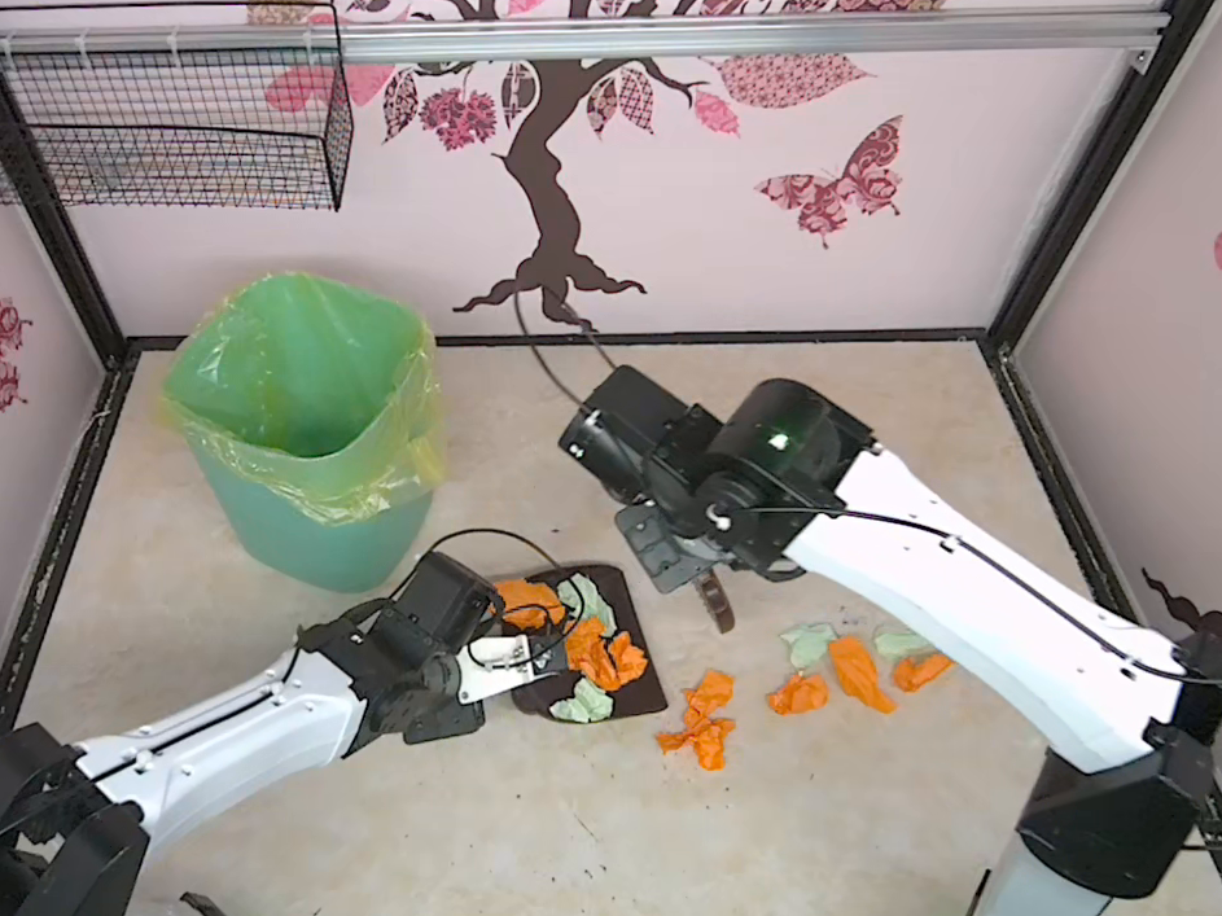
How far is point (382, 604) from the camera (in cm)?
71.1
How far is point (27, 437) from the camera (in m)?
1.056
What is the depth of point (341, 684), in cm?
59.5
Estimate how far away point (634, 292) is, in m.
1.237
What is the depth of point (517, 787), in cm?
87.9
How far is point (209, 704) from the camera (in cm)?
53.4
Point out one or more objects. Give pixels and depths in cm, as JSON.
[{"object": "green bin with liner", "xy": [309, 408], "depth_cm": 107.5}, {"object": "orange scrap", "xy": [703, 702], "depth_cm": 90.1}]
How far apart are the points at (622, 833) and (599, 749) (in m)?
0.078
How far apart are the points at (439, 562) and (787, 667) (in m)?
0.435
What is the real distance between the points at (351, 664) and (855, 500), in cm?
33.7
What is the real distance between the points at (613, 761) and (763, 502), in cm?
50.2
